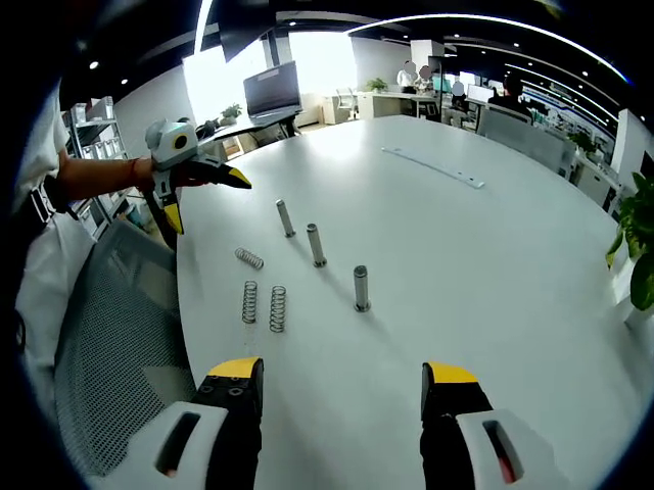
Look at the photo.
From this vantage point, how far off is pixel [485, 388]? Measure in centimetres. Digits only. 14
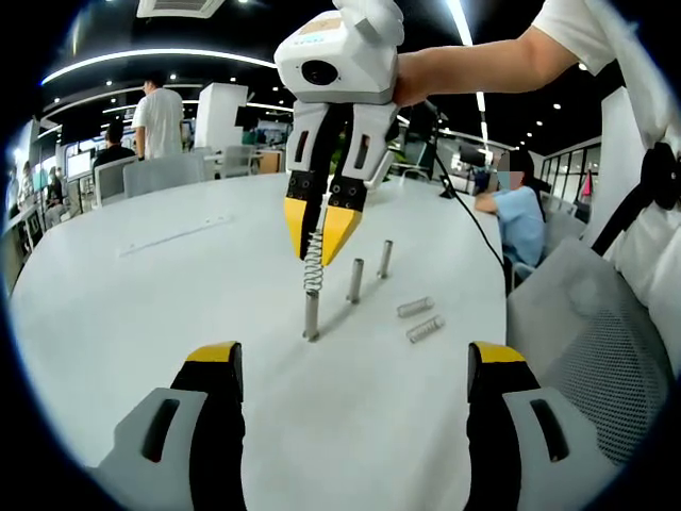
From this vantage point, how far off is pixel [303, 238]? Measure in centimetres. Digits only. 17
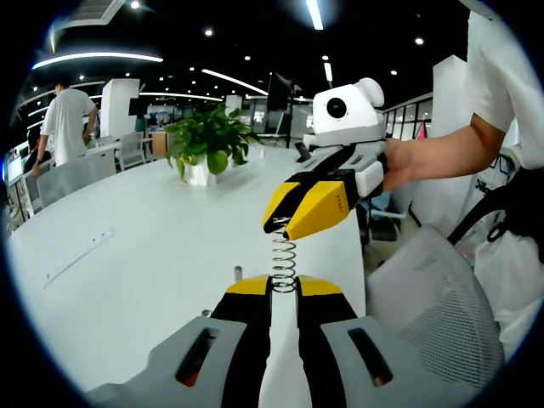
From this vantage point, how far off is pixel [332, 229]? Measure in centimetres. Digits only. 46
